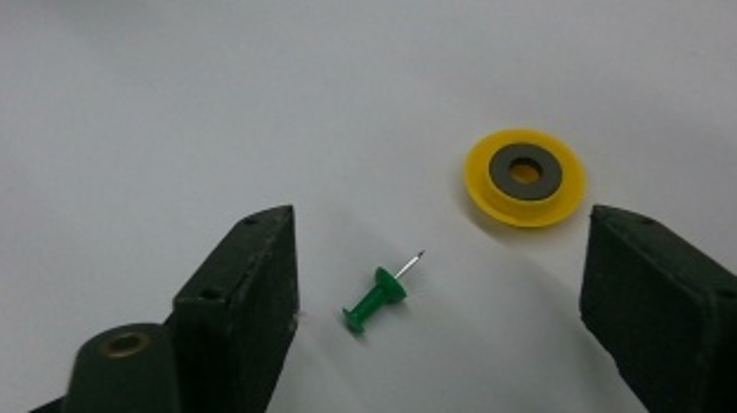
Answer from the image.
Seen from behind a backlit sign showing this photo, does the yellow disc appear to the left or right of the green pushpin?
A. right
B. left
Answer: B. left
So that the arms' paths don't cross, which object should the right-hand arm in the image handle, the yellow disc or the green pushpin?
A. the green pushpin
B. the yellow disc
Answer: B. the yellow disc
